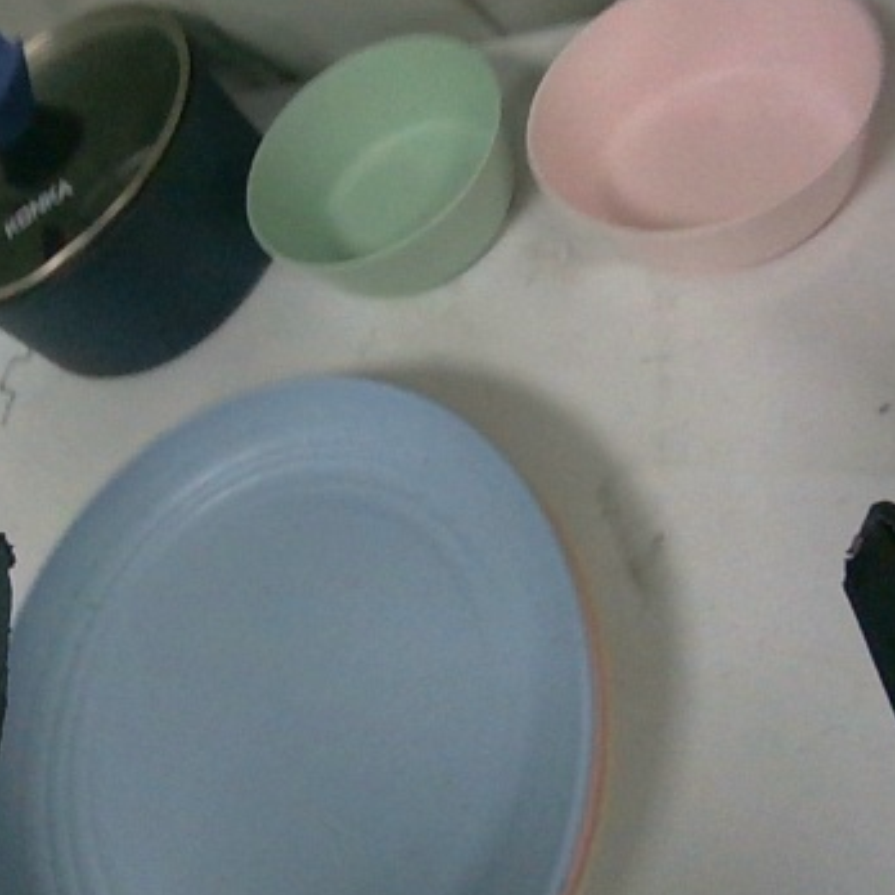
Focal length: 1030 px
From the fingertips, the distance to the light blue plate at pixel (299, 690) comes to 27.4 cm.
